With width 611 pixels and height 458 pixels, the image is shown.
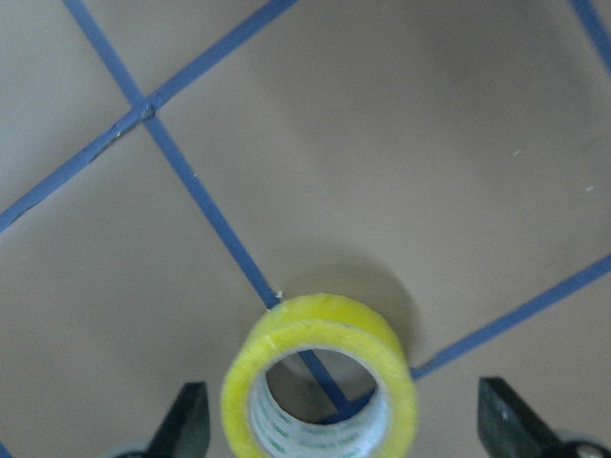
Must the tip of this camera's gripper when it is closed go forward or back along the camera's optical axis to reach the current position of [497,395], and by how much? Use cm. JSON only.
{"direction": "back", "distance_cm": 3.0}

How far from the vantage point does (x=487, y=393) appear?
13.8cm

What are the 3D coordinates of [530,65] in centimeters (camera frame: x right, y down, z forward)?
(12.7, -9.4, 25.3)

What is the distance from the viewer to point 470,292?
0.915ft

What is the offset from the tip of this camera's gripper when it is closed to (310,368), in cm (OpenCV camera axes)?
(-1.0, 3.6, 13.8)

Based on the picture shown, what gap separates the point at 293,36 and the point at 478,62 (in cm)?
10.8

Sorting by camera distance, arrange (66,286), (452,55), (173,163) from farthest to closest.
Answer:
(66,286) → (173,163) → (452,55)

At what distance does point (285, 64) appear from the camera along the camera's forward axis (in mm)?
263

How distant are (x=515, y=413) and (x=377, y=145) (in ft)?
0.588

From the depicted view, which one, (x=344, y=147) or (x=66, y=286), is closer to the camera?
(x=344, y=147)

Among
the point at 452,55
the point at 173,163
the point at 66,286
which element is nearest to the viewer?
the point at 452,55

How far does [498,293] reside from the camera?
278 millimetres

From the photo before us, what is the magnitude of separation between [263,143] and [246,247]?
0.219 ft

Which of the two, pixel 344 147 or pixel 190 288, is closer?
pixel 344 147

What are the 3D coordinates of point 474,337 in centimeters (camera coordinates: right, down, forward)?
(10.7, 6.9, 28.4)

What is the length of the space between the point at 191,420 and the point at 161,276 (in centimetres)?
18.2

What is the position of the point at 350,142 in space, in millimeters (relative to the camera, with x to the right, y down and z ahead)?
(26, -52, 269)

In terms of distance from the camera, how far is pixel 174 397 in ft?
1.013

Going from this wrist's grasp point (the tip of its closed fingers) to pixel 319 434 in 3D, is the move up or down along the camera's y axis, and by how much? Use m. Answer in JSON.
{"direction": "down", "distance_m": 0.079}

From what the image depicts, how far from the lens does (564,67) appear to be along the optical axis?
9.90 inches

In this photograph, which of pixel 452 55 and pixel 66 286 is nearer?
pixel 452 55

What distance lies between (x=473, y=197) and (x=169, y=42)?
205 millimetres

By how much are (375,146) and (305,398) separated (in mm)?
174

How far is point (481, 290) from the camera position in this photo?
0.278 metres

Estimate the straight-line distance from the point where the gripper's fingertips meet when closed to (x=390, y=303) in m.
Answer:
0.132

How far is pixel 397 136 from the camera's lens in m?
0.266

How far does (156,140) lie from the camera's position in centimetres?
27.7
